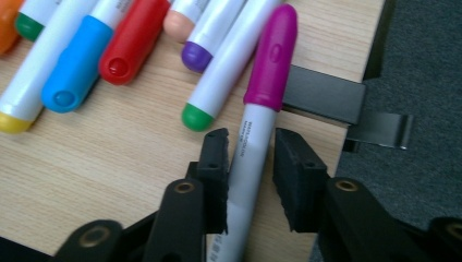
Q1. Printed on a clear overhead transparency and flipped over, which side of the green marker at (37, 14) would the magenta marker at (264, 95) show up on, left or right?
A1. left

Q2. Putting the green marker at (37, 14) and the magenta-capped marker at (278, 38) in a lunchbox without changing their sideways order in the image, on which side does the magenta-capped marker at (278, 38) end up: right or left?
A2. right

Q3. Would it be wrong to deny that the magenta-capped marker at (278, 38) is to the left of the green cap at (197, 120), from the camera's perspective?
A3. no

